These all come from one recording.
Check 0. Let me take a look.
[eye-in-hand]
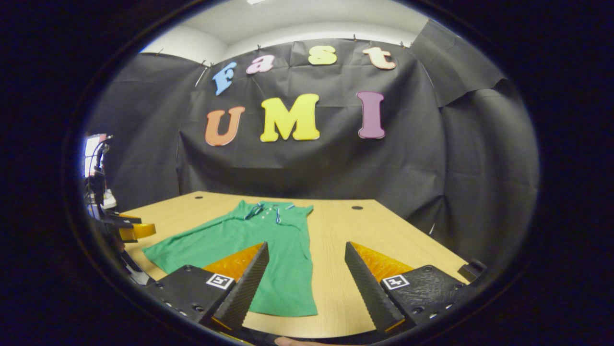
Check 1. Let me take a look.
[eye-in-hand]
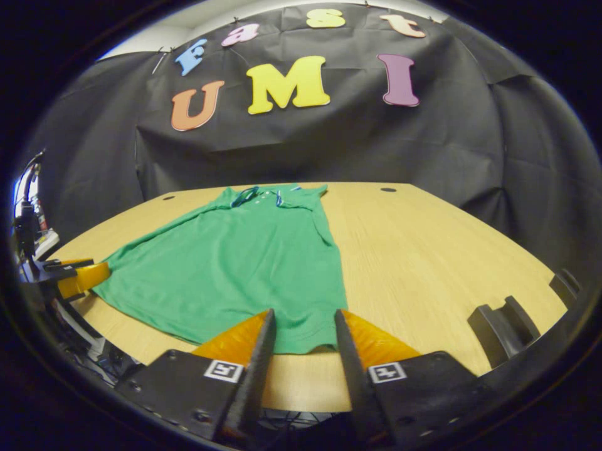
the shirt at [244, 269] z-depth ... 23.5 centimeters
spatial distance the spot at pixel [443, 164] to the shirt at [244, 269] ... 79.3 centimeters
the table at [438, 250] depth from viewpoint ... 24.3 centimeters
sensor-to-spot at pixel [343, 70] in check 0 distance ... 73.5 centimeters
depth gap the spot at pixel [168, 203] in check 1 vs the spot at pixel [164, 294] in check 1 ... 42.8 centimeters
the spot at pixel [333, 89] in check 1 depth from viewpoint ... 61.2 centimeters
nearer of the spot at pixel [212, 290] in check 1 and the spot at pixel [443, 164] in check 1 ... the spot at pixel [212, 290] in check 1
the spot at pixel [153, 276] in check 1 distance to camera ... 21.0 centimeters
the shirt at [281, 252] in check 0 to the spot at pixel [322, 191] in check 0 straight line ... 57.1 centimeters
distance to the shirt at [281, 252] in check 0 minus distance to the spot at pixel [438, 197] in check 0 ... -29.2 centimeters
